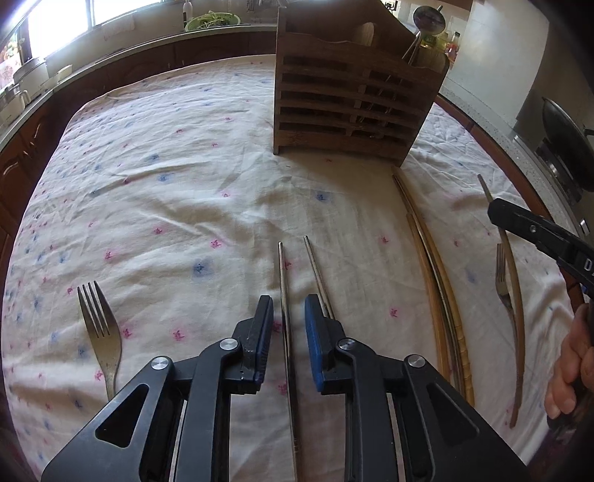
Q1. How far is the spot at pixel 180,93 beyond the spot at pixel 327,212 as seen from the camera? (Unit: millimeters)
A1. 109

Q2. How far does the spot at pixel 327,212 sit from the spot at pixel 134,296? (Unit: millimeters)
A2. 152

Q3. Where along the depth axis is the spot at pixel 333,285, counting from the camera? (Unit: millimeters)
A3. 142

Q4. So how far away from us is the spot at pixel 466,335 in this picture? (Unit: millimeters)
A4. 126

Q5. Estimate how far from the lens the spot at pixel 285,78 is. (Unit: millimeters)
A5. 144

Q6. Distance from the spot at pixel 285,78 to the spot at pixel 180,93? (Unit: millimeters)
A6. 245

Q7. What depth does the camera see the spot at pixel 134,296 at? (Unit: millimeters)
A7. 123

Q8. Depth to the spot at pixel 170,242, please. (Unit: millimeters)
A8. 147

